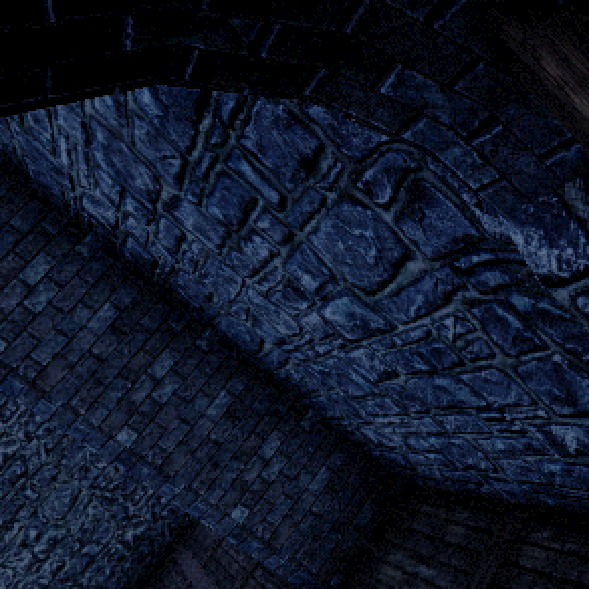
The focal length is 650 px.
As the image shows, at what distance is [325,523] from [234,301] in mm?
3181

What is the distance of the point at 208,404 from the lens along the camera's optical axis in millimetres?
7606

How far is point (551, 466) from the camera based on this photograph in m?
4.39

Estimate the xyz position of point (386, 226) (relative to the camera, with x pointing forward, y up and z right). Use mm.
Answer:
(3387, 328, 483)

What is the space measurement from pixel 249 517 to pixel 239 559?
4.57 m

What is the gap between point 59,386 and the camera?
23.8 feet

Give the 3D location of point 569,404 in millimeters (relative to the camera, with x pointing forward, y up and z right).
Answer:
(3490, -618, 1593)

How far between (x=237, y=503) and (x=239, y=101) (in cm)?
522

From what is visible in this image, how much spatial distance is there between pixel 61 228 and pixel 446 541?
16.9 ft

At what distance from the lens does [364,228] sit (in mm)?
3563

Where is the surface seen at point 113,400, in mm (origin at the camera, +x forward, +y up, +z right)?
(7355, -1185, -1868)

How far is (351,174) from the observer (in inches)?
128

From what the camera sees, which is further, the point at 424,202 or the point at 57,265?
the point at 57,265

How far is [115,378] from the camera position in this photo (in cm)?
741

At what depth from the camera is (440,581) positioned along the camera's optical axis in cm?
580

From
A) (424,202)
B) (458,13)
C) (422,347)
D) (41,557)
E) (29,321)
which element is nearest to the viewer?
(458,13)

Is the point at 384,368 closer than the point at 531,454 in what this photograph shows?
No

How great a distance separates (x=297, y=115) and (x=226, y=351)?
4.89 m

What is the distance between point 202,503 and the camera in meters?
7.40

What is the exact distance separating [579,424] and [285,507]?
4.75 meters

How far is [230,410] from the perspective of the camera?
766 cm

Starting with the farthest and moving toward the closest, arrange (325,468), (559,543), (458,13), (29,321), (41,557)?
(41,557) > (325,468) > (29,321) > (559,543) > (458,13)

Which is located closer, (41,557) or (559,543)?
(559,543)
